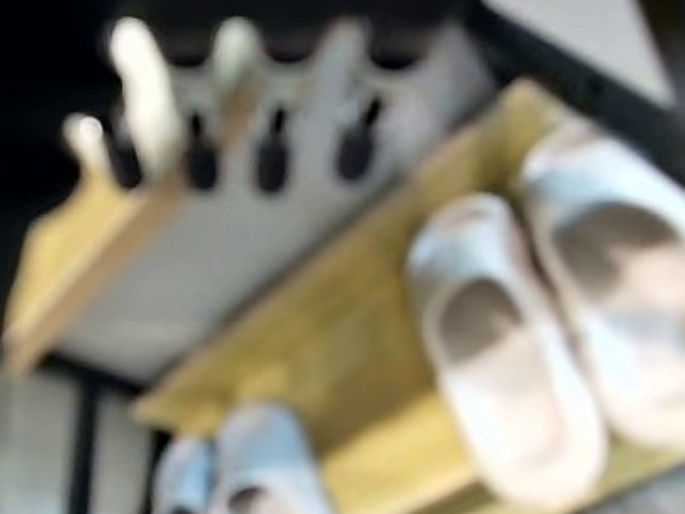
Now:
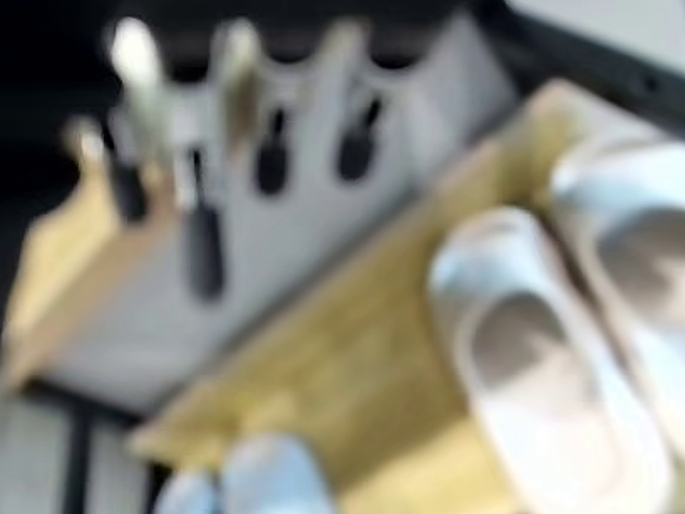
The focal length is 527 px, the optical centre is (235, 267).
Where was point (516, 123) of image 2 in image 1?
[490, 115]
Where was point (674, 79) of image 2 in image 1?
[616, 85]
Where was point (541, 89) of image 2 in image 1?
[516, 84]
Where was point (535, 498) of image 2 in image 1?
[487, 465]
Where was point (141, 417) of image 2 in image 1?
[144, 387]
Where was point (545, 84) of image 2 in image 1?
[519, 79]
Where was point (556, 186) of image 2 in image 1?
[527, 175]
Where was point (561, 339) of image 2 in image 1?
[518, 320]
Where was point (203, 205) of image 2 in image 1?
moved
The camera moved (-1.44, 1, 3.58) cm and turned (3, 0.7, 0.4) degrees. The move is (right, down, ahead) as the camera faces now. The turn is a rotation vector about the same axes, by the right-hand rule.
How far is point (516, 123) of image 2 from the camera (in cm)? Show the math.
Same point in image 1: (490, 115)
Lens distortion: small
Corrected for the turn = (490, 115) rotated by (-3, -0.7, -0.4) degrees = (478, 144)
Parallax in x = 478 - 516 = -38 px
Pixels from centre = 478 - 235 = 243 px
Depth = (focal length * move right - pixels from centre * move ahead) / parallax = (527 * (-1.44) - 243 * 3.58) / (-38) = (-758.88 - 869.94) / (-38) = -1628.82 / (-38) = 42.9 cm
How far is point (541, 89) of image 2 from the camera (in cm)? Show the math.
Same point in image 1: (516, 84)
Lens distortion: small
Corrected for the turn = (516, 84) rotated by (-3, -0.7, -0.4) degrees = (502, 114)
Parallax in x = 502 - 541 = -39 px
Pixels from centre = 502 - 235 = 267 px
Depth = (focal length * move right - pixels from centre * move ahead) / parallax = (527 * (-1.44) - 267 * 3.58) / (-39) = (-758.88 - 955.86) / (-39) = -1714.74 / (-39) = 44.0 cm
